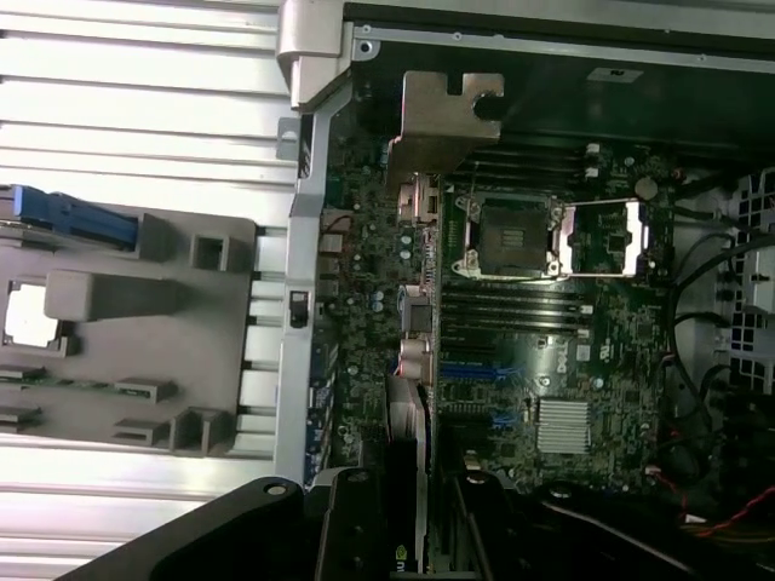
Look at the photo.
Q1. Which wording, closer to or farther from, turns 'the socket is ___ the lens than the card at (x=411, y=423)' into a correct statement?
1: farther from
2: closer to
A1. 1

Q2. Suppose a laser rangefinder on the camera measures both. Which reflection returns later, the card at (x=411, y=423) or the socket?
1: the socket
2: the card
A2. 1

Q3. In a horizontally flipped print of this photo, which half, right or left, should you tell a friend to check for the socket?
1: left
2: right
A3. 1

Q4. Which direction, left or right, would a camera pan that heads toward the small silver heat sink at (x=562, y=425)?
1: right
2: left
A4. 1

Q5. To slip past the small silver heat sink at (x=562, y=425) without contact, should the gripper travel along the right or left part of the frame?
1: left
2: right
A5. 1

